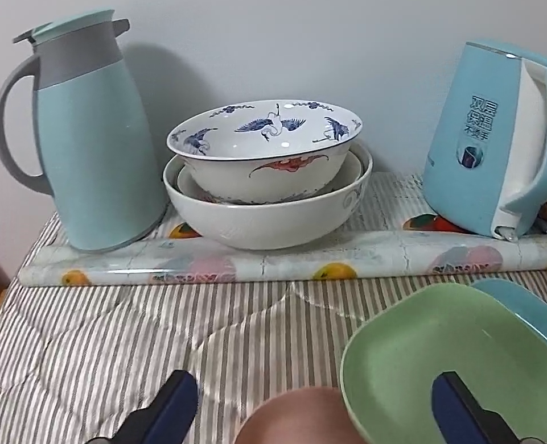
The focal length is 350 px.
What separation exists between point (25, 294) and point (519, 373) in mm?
453

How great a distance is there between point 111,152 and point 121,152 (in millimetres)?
11

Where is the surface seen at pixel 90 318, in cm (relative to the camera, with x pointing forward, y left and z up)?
(28.0, 16.9, -7.9)

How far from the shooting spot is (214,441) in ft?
0.634

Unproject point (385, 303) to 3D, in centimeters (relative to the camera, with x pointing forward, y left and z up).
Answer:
(27.3, -9.2, -6.6)

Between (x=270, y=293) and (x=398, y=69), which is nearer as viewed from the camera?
(x=270, y=293)

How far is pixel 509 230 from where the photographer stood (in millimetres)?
294

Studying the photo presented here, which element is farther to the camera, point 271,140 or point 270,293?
point 271,140

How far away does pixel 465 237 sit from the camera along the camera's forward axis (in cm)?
30.4

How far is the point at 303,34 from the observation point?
0.354 m

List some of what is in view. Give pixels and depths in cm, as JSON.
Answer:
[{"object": "green plate", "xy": [472, 337], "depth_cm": 19.7}, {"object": "rolled sheet", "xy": [296, 264], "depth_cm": 28.9}, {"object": "blue kettle", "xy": [496, 138], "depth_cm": 27.3}, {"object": "pale blue thermos jug", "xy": [92, 144], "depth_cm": 28.8}]

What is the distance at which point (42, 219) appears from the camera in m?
0.470

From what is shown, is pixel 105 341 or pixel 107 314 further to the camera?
pixel 107 314

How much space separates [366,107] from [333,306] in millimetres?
255

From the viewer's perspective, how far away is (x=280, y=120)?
39.1 centimetres

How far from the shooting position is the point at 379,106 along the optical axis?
402mm

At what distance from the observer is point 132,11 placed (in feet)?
1.073

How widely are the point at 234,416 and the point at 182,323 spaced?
0.092 metres
